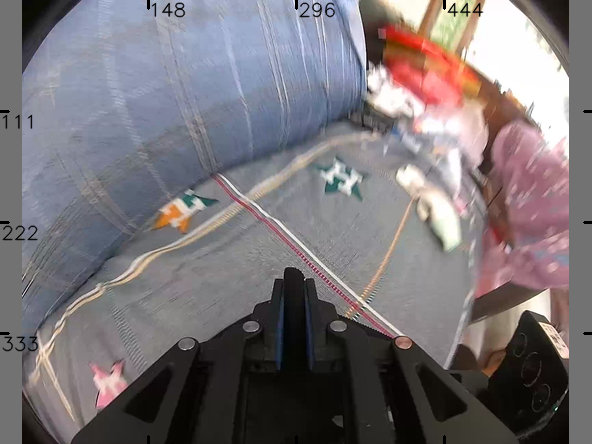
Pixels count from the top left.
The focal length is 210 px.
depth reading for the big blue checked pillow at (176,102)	20.0 cm
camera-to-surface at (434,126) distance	40.4 cm
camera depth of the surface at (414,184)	35.5 cm
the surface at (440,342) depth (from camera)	20.6 cm
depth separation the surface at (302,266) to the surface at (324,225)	3.7 cm
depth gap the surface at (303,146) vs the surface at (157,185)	16.2 cm
